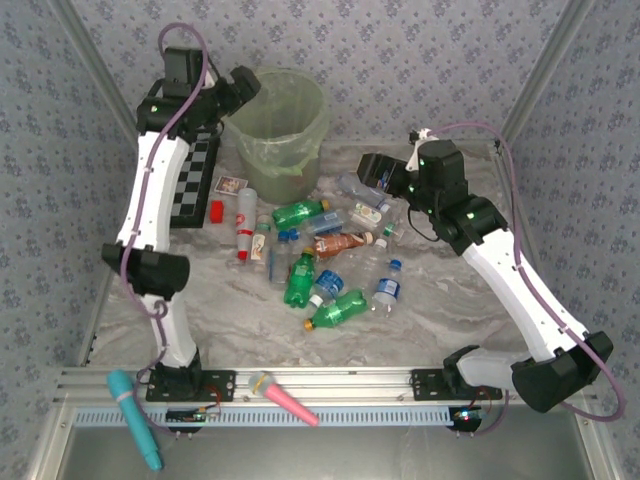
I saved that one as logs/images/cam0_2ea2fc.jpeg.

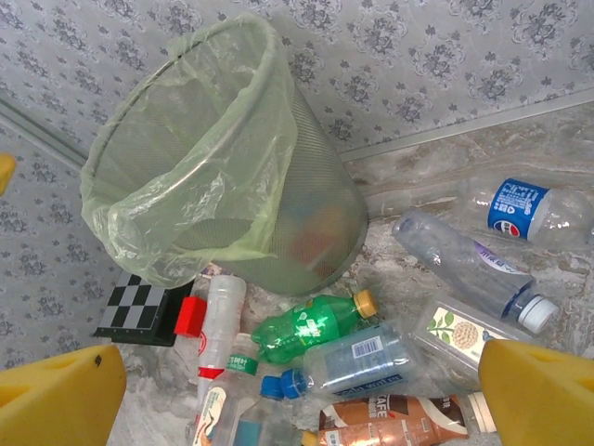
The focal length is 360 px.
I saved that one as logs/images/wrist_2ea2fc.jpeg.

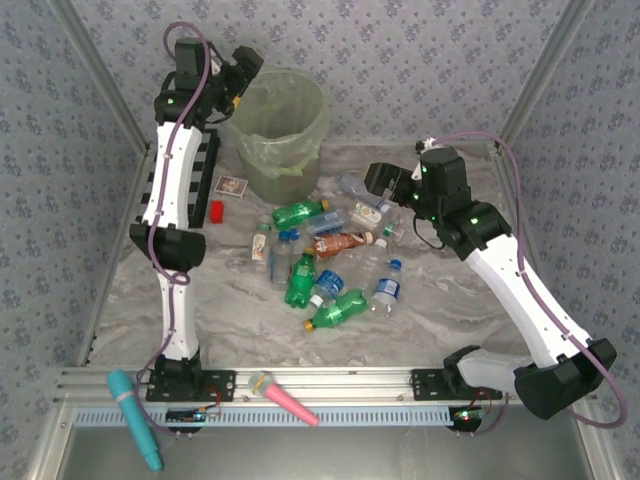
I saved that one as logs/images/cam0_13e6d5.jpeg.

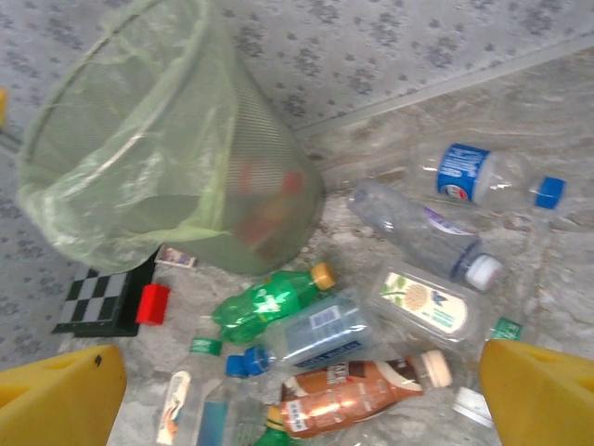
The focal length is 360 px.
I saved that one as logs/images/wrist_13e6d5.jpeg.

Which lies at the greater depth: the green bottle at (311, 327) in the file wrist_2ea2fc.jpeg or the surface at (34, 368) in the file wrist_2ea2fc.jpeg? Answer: It would be the green bottle at (311, 327) in the file wrist_2ea2fc.jpeg.
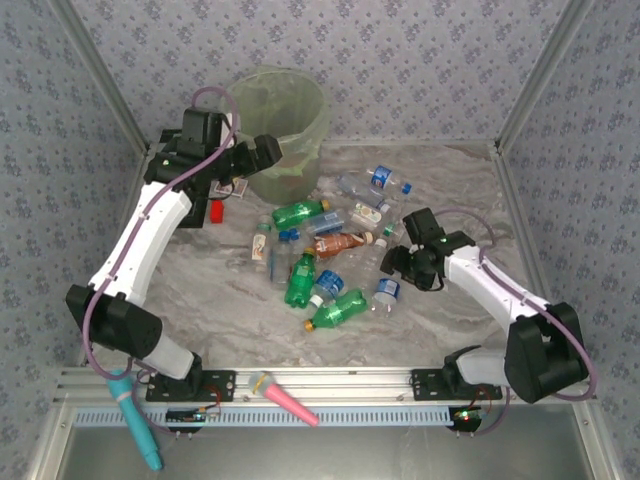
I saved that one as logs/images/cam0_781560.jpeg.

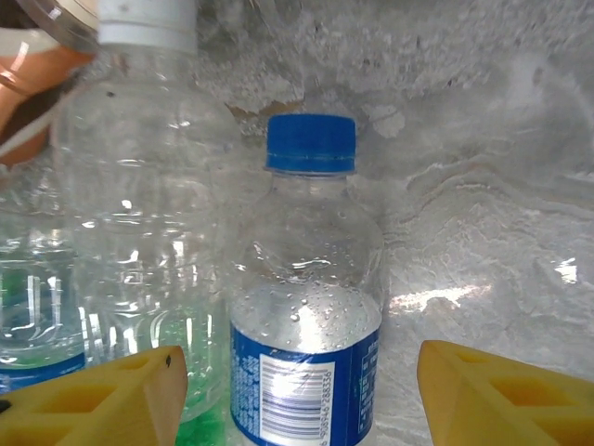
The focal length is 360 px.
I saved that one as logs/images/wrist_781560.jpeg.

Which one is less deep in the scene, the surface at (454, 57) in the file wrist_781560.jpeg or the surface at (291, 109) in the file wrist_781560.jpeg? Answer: The surface at (454, 57) in the file wrist_781560.jpeg, I think.
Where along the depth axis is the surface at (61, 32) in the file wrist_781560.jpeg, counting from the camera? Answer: Close to 0.138 m.
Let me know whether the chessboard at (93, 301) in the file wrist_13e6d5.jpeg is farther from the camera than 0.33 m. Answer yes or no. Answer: yes
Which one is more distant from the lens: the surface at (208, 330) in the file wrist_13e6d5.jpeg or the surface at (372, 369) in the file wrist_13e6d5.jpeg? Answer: The surface at (208, 330) in the file wrist_13e6d5.jpeg is farther.
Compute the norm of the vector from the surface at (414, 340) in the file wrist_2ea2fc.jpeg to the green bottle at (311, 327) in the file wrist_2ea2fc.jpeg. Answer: roughly 0.119 m
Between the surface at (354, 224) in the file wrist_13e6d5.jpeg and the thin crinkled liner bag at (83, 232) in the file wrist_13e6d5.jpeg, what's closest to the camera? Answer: The thin crinkled liner bag at (83, 232) in the file wrist_13e6d5.jpeg, I think.
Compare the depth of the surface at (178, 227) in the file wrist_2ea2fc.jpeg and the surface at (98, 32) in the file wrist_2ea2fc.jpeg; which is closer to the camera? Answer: Should be the surface at (178, 227) in the file wrist_2ea2fc.jpeg.
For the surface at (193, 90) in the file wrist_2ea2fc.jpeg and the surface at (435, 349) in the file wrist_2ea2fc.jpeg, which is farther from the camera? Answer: That would be the surface at (193, 90) in the file wrist_2ea2fc.jpeg.
